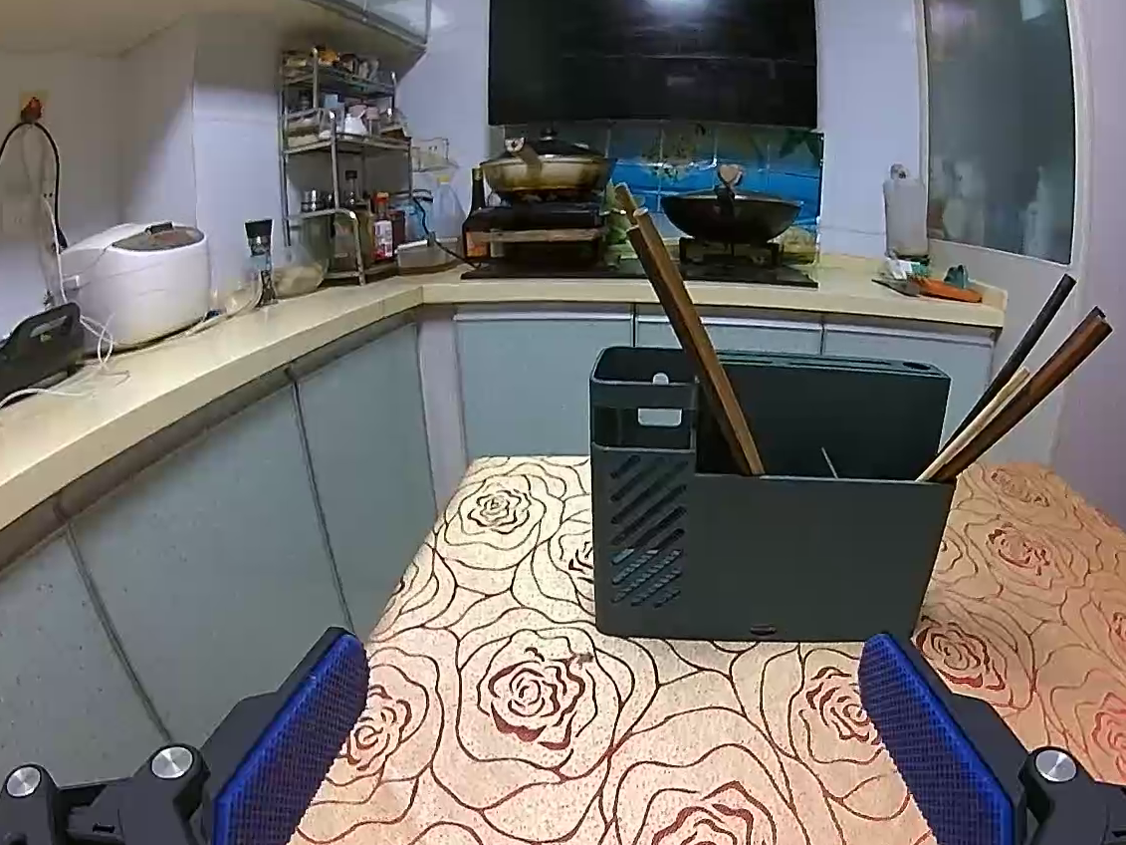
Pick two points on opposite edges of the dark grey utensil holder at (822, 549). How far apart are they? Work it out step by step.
Real span: about 17.3 cm
Edges: (762, 639), (775, 354)
Apparent span = sqrt((775 - 762)^2 + (639 - 354)^2) = 285 px
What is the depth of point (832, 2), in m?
1.259
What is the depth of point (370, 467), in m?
1.050
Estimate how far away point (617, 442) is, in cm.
32.7
